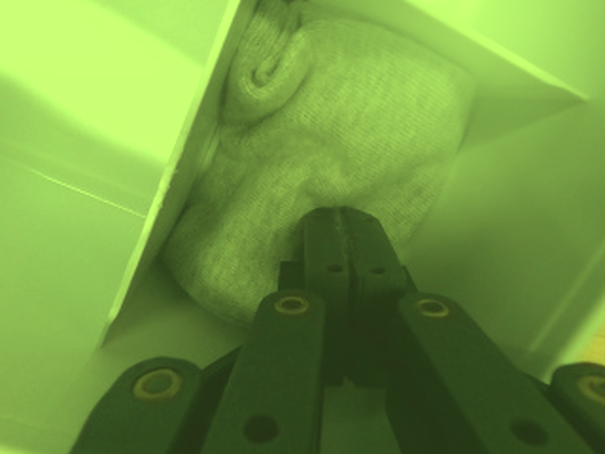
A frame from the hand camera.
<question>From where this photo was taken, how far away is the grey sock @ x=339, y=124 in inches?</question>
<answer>About 3.5in.</answer>
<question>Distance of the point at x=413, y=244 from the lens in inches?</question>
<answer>About 3.8in.</answer>
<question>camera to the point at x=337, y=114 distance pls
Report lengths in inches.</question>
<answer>About 3.4in.</answer>
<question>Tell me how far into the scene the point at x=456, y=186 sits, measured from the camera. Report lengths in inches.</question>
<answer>About 3.8in.</answer>
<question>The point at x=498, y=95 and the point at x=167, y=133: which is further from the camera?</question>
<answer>The point at x=167, y=133.</answer>
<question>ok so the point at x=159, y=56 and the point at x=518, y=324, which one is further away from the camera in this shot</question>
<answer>The point at x=159, y=56.</answer>
